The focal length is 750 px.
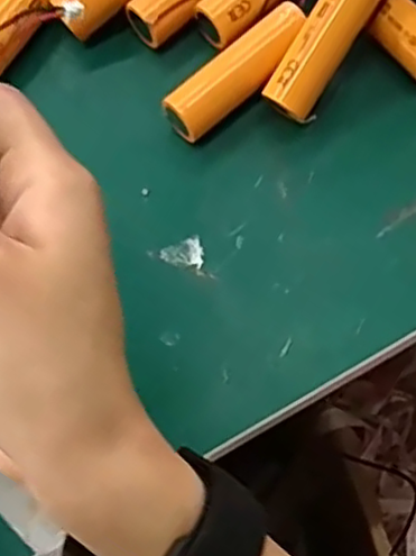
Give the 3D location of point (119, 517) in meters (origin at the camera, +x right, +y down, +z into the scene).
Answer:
(-0.023, 0.062, 0.192)

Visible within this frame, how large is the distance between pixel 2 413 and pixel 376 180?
0.209m

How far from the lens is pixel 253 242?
12.97 inches

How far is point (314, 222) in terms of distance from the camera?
32.9cm

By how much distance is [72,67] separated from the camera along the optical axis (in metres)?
0.369

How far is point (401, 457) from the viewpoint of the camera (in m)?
0.808

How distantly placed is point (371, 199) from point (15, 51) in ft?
0.572

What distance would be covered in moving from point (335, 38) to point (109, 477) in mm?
222

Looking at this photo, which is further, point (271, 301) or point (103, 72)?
point (103, 72)

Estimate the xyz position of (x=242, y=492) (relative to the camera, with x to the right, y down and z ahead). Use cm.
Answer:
(1.0, 6.0, 20.5)

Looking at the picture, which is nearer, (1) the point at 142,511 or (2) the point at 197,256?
(1) the point at 142,511

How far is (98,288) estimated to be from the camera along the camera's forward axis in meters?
0.198

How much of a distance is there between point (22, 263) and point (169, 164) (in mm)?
166

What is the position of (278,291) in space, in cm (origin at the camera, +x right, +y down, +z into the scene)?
(3.0, 0.6, 32.1)

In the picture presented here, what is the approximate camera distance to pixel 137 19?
0.359 meters

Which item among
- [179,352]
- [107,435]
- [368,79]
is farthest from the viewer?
[368,79]

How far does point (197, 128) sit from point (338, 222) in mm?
73

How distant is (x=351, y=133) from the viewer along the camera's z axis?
34.1cm

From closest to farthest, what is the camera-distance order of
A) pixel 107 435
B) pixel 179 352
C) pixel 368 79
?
pixel 107 435 → pixel 179 352 → pixel 368 79

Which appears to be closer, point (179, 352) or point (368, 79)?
point (179, 352)

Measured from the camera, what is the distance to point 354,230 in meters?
0.327

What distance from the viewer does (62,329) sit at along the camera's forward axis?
186mm

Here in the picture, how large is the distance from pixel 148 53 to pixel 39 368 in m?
0.224
